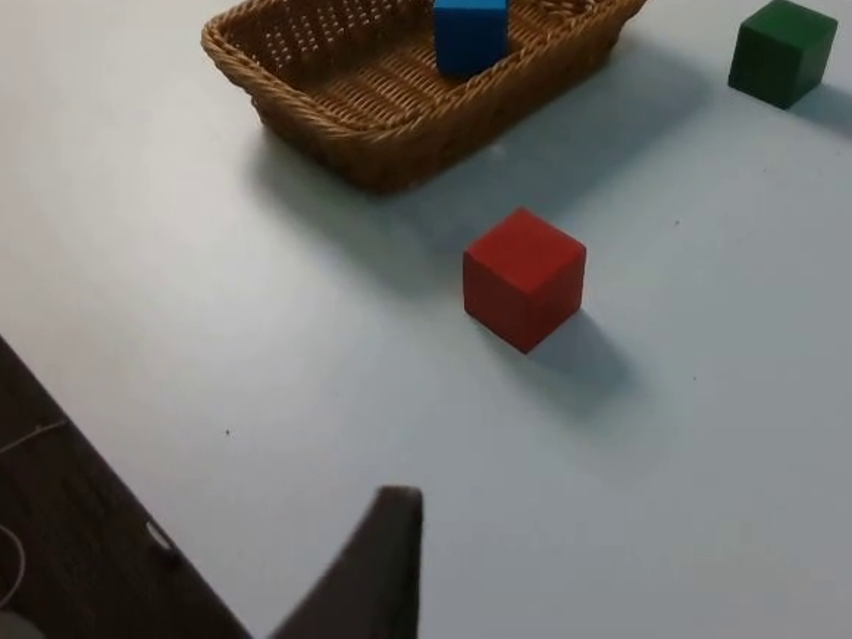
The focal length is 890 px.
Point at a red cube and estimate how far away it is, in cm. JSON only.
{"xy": [526, 276], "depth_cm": 48.3}
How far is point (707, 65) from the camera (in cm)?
69.9
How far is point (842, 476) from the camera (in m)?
0.454
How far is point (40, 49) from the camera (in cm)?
73.5
